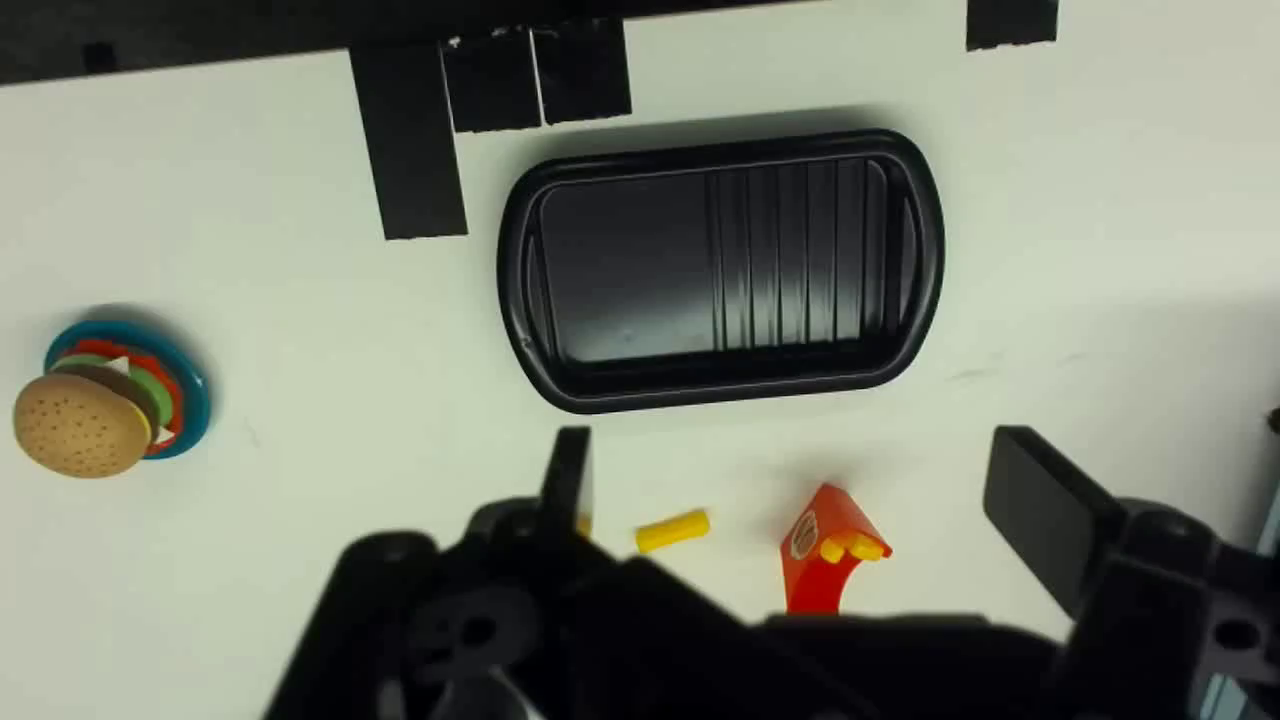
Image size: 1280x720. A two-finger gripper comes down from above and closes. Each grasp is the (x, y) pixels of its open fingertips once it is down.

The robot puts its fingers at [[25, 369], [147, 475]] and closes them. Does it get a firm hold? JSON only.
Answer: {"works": true}

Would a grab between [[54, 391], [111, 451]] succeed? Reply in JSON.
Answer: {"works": false, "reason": "too_narrow"}

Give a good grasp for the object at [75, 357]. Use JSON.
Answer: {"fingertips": [[32, 363], [162, 462]]}

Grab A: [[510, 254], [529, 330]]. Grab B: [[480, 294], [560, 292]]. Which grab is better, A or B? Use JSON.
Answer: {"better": "B", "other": "too_narrow"}

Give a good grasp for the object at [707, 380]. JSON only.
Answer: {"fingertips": [[710, 109], [711, 205]]}

